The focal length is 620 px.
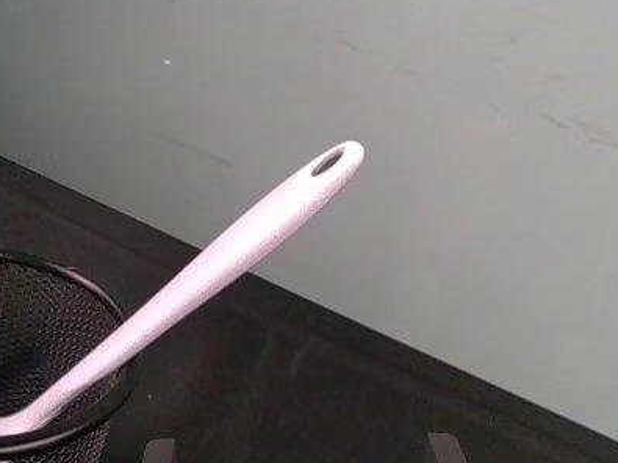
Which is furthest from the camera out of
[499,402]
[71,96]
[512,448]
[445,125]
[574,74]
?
[71,96]

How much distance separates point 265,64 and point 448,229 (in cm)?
28.0

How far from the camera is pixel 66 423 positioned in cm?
15.3

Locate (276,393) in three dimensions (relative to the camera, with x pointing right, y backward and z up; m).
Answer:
(-0.019, -0.347, -0.091)

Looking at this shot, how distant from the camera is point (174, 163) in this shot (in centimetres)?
77.1

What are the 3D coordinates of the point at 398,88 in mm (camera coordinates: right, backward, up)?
(95, -674, 155)

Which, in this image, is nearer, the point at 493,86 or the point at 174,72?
the point at 493,86

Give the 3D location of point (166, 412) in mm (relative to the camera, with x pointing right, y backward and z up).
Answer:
(-73, -309, -92)

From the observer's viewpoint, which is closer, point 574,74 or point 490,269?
point 574,74

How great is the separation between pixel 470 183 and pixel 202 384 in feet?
1.48

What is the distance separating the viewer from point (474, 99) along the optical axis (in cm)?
65.9

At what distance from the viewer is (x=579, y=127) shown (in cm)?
64.6

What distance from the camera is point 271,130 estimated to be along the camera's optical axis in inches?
28.53

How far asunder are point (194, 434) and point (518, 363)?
55.3 centimetres

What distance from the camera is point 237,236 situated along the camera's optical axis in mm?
168

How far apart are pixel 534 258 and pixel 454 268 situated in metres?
0.09

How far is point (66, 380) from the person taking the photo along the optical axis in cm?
17.2

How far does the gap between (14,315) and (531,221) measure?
59.5 cm

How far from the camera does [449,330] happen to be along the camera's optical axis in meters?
0.76

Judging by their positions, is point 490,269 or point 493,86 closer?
point 493,86

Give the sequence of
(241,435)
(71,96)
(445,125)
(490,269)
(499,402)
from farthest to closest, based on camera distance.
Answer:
1. (71,96)
2. (490,269)
3. (445,125)
4. (499,402)
5. (241,435)

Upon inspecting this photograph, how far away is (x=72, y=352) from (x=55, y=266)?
31 mm

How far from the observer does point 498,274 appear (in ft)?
2.37
